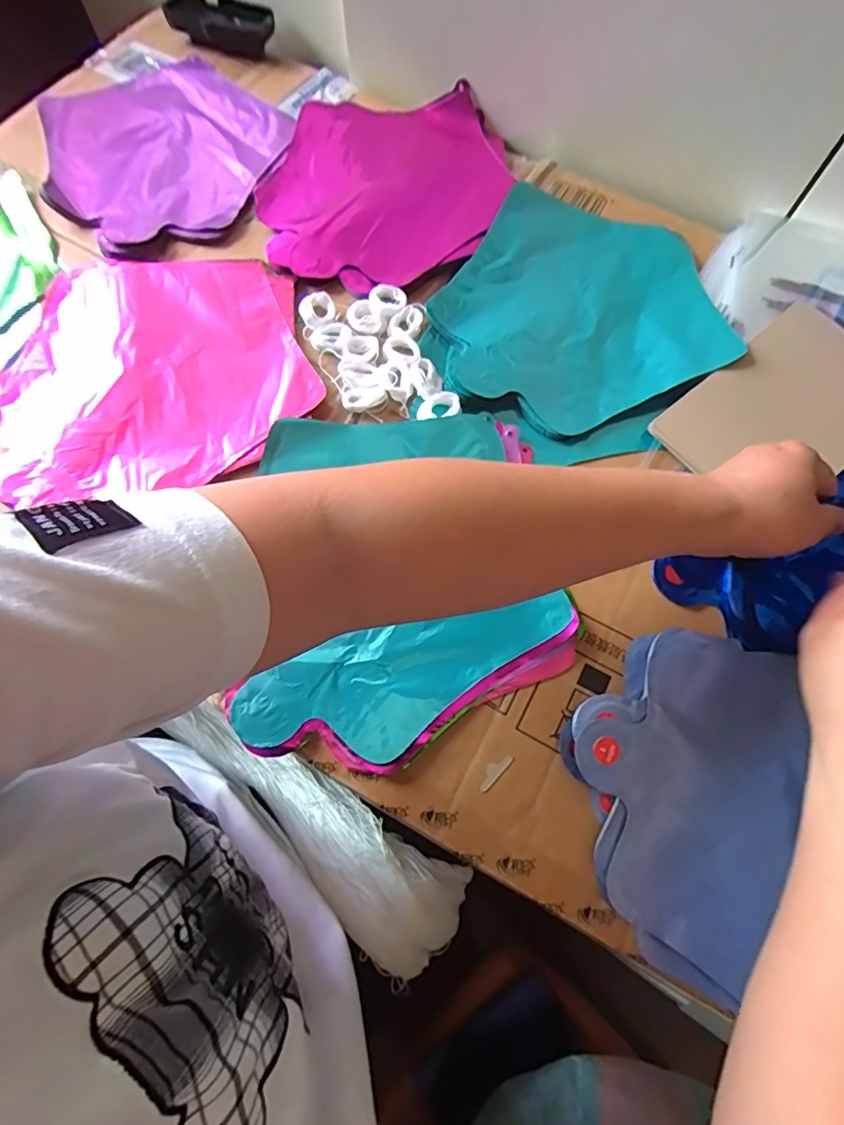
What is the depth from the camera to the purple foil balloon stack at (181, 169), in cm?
49.7
